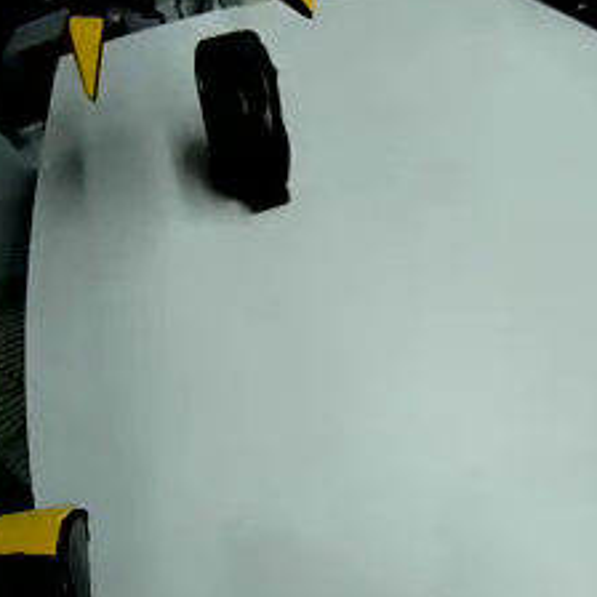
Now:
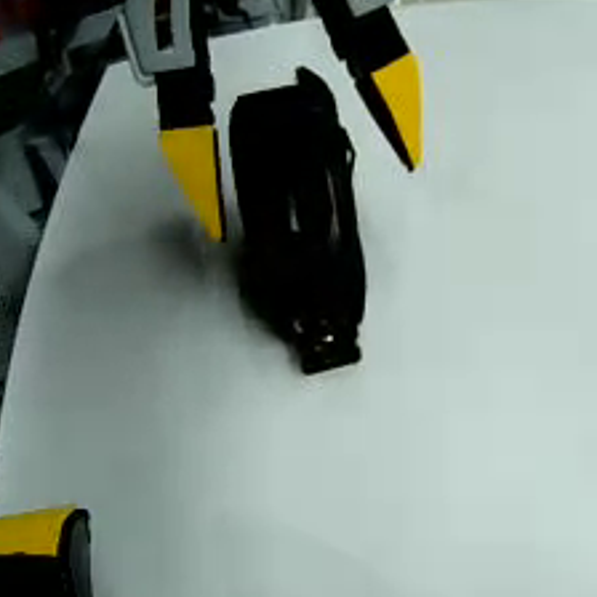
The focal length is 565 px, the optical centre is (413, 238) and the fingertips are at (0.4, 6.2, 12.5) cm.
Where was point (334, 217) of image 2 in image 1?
[268, 105]
